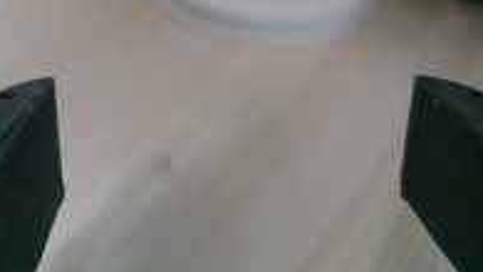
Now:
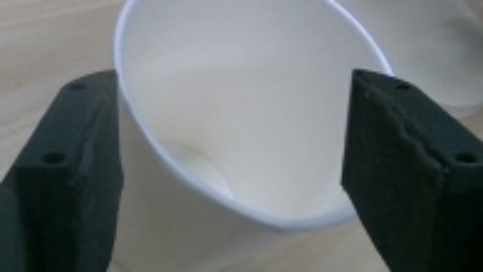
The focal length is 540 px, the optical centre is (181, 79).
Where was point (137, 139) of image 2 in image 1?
moved
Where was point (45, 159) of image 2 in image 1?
on the gripper
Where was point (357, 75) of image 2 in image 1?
on the gripper
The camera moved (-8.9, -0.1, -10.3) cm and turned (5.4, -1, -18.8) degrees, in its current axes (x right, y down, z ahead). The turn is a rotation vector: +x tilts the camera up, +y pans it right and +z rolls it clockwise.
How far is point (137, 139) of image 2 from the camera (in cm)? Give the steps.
Match in image 1: it moved, so can't triangulate
Depth by eye ~ 10.0 cm
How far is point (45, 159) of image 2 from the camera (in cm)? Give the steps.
Match in image 1: it moves with the camera, so can't triangulate
Depth by eye ~ 7.4 cm
